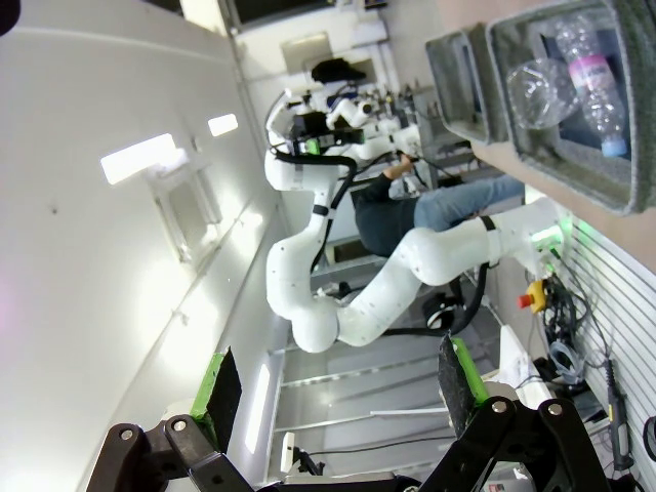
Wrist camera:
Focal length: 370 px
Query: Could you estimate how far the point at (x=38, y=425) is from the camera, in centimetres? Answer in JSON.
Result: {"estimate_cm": 115.1}
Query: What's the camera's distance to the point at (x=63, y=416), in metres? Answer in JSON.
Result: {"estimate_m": 1.310}
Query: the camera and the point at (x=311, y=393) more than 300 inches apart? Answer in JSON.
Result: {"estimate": false}
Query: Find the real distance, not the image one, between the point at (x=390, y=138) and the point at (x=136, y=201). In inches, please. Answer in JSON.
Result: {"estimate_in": 69.0}
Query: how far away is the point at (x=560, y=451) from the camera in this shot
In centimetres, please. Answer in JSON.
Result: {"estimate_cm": 7.4}
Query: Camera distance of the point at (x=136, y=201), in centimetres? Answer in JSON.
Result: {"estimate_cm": 235.9}
